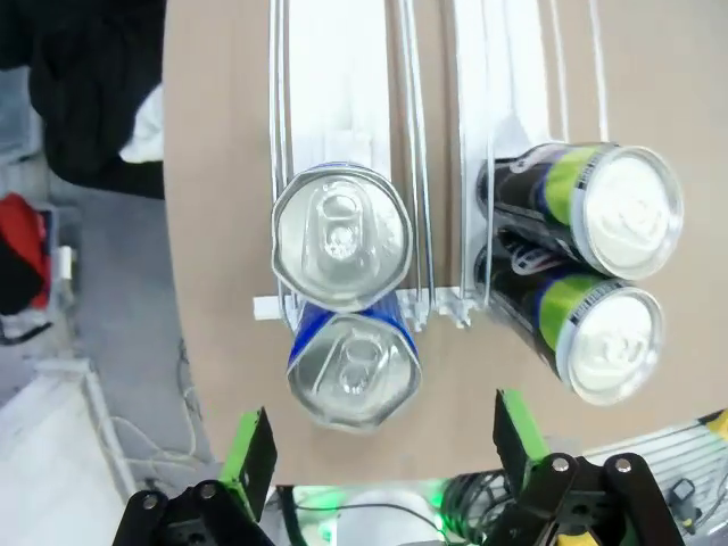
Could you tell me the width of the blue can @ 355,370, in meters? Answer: My estimate is 0.050 meters.
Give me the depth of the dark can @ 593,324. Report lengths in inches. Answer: Approximately 6.0 inches.
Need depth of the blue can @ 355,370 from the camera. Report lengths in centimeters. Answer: Approximately 15.6 centimeters.
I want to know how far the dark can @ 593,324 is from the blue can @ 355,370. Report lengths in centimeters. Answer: approx 9.9 centimeters
